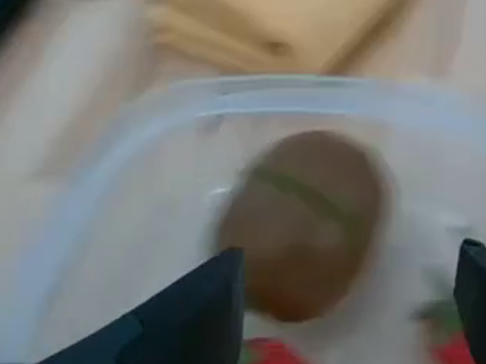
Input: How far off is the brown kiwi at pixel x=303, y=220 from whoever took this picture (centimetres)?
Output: 14.9 centimetres.
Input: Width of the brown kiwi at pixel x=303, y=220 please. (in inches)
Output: 1.8 inches.
